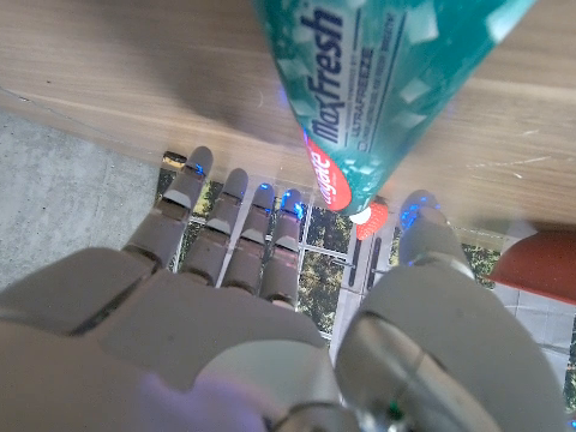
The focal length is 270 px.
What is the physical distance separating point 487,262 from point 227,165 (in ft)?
2.01

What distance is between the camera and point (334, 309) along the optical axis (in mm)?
686

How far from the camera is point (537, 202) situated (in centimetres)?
18.3

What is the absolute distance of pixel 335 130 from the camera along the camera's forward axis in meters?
0.09

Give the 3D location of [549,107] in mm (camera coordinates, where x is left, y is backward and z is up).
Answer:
(-79, -85, 30)

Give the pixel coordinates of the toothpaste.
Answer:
(395,72)

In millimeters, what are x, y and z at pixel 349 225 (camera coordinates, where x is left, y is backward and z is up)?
(-157, -691, -22)

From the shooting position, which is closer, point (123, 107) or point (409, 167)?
point (409, 167)

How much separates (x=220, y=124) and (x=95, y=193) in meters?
0.62

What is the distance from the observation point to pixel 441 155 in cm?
14.5

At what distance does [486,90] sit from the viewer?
85 mm

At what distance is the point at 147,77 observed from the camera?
14.3 centimetres

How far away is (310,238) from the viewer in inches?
28.05

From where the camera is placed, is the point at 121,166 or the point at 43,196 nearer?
the point at 43,196

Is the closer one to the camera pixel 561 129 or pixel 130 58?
pixel 561 129

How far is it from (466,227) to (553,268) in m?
0.16

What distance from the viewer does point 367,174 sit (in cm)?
11.7

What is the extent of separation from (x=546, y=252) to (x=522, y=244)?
3.0 cm
